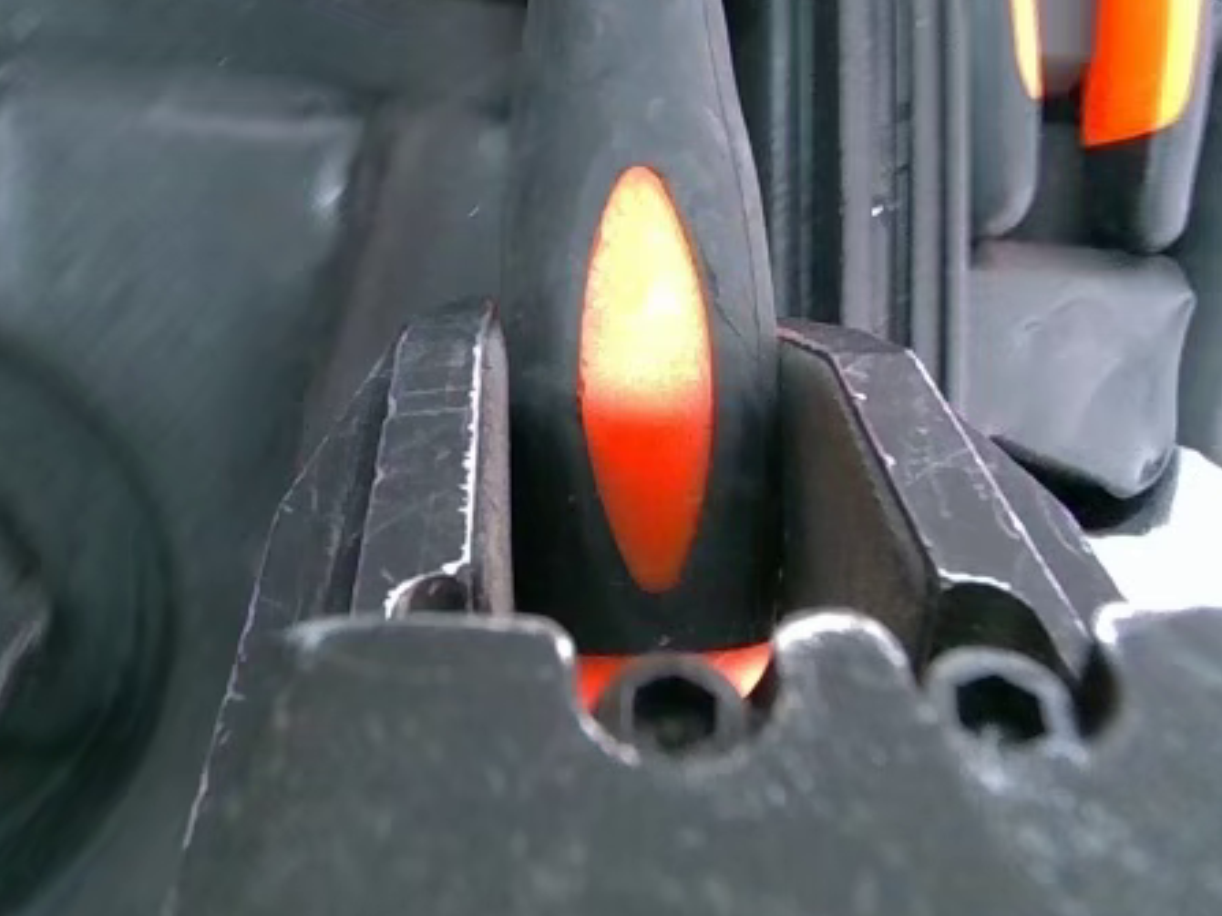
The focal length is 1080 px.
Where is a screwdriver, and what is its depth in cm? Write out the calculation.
Pixel: (635, 307)
Opposite edges: (513, 162), (750, 150)
Apparent size = √((750 − 513)² + (162 − 150)²) = 237 px
Physical size ≈ 2.0 cm
Depth = focal length × physical size ÷ apparent size = 1080 × 2.0 ÷ 237 = 9.1 cm
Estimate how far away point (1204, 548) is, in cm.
16.6
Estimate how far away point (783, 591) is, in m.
0.085
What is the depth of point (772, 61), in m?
0.133
